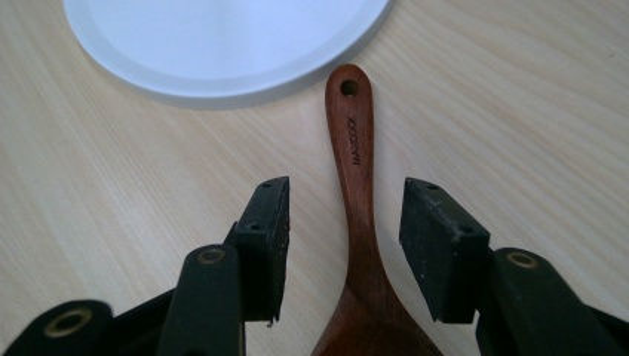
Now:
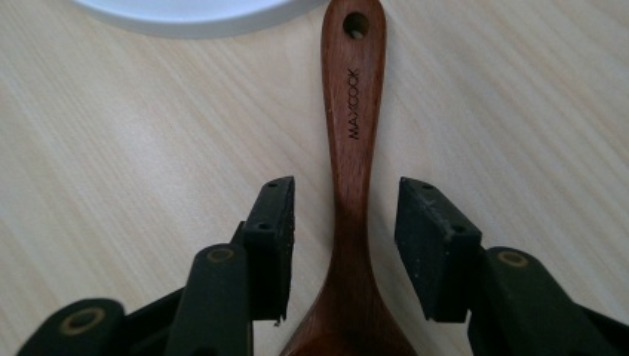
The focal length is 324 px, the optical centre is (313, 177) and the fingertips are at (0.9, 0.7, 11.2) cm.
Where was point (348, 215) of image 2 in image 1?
[357, 222]
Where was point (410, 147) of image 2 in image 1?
[401, 173]
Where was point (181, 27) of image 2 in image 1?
[222, 100]
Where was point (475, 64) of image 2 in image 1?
[441, 110]
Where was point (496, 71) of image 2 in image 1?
[457, 113]
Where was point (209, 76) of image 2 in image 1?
[242, 134]
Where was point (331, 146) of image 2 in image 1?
[340, 173]
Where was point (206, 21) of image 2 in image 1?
[241, 94]
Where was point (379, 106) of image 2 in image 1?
[372, 142]
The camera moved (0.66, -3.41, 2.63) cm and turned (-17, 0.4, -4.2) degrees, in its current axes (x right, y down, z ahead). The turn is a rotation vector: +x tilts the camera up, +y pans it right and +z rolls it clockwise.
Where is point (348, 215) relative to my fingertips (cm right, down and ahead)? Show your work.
In image 1: (357, 222)
Lens distortion: small
Corrected for the turn = (357, 222) rotated by (17, -0.4, 4.2) degrees = (355, 128)
Parallax in y = 128 − 215 = -87 px
Pixels from centre = 128 − 177 = -49 px
Depth = (focal length × move down − pixels from centre × move ahead) / parallax = (324 × (-3.41) − (-49) × 2.63) / (-87) = (-1104.84 − (-128.87)) / (-87) = -975.97 / (-87) = 11.2 cm
Right of the camera = (x − centre x) × depth / focal length = (348 − 313) × 11.2 / 324 = 1.2 cm
Down from the camera = (y − centre y) × depth / focal length = (215 − 177) × 11.2 / 324 = 1.3 cm
Offset = (right, down, depth) − fingertips = (1.2, 1.3, 11.2) − (0.9, 0.7, 11.2) = (0.3, 0.6, 0.0) cm
Between the fingers? yes
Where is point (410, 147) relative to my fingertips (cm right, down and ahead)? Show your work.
In image 1: (401, 173)
Lens distortion: small
Corrected for the turn = (401, 173) rotated by (17, -0.4, 4.2) degrees = (406, 81)
Parallax in y = 81 − 147 = -66 px
Pixels from centre = 81 − 177 = -96 px
Depth = (focal length × move down − pixels from centre × move ahead) / parallax = (324 × (-3.41) − (-96) × 2.63) / (-66) = (-1104.84 − (-252.48)) / (-66) = -852.36 / (-66) = 12.9 cm
Right of the camera = (x − centre x) × depth / focal length = (410 − 313) × 12.9 / 324 = 3.9 cm
Down from the camera = (y − centre y) × depth / focal length = (147 − 177) × 12.9 / 324 = -1.2 cm
Offset = (right, down, depth) − fingertips = (3.9, -1.2, 12.9) − (0.9, 0.7, 11.2) = (3.0, -1.9, 1.7) cm
Between the fingers? no
